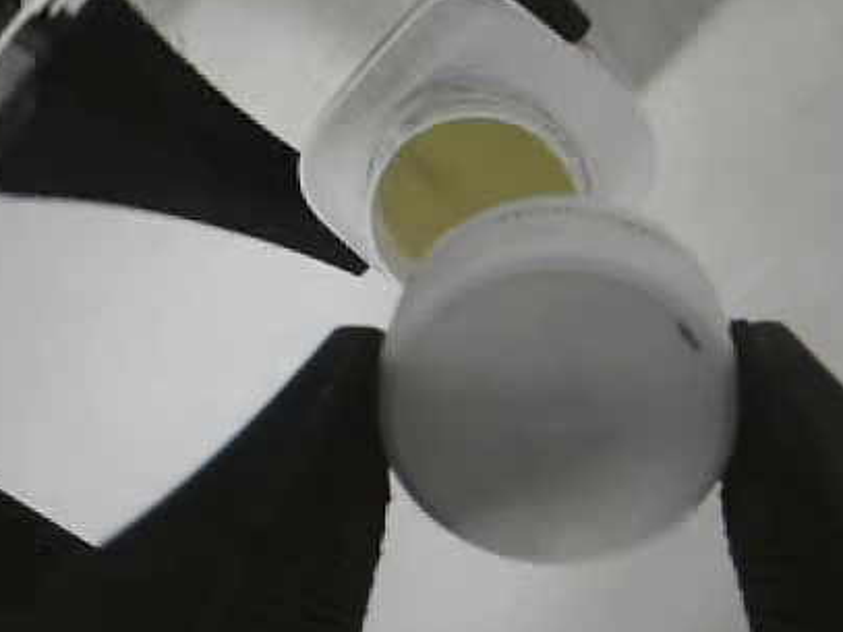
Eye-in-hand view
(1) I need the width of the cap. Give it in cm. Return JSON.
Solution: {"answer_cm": 3.6}
